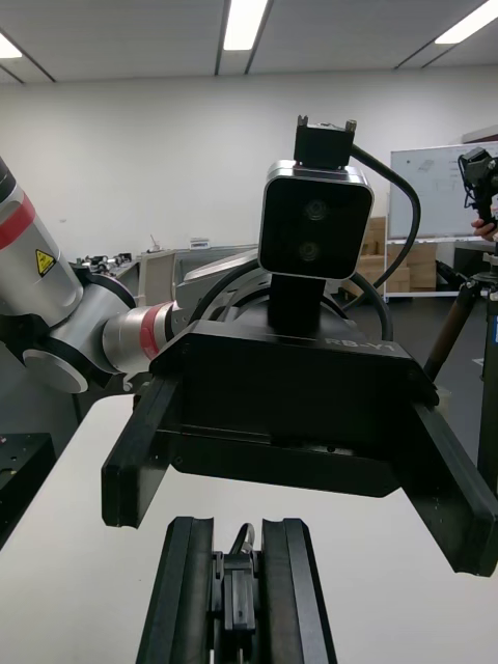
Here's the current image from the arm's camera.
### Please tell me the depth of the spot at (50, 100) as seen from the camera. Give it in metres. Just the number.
4.80

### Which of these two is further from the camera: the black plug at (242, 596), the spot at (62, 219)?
spot at (62, 219)

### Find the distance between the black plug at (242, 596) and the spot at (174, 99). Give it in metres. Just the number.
5.61

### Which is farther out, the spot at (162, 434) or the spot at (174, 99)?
spot at (174, 99)

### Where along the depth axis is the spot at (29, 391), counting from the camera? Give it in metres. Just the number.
3.18

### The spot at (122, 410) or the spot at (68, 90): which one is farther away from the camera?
spot at (68, 90)

